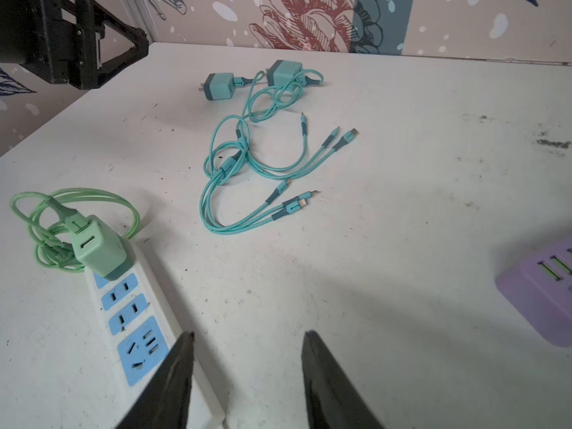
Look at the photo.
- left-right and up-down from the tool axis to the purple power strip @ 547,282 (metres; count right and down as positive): (0.19, 0.03)
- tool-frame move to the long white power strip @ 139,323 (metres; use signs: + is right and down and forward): (-0.09, 0.09, 0.08)
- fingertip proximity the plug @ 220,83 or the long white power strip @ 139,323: long white power strip
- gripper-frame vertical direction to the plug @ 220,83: up
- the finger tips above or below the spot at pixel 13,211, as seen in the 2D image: below
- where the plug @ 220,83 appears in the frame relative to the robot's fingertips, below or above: above
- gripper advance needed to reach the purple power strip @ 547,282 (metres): 0.06
